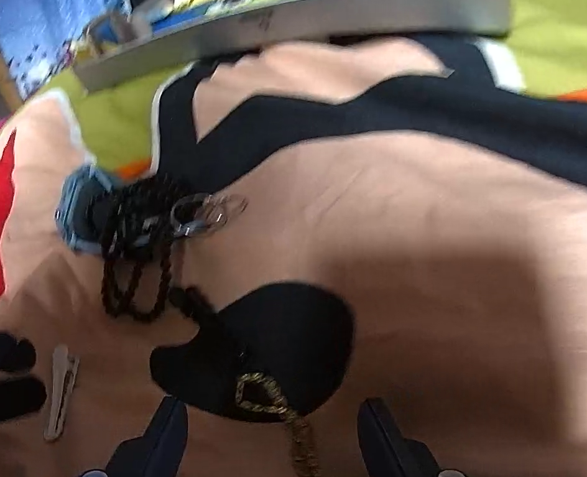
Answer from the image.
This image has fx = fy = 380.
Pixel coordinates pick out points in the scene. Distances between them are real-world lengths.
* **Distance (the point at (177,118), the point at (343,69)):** 11.6 centimeters
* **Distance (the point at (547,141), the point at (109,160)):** 29.3 centimeters
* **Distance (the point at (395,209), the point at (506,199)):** 4.8 centimeters
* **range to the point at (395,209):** 15.6 centimeters
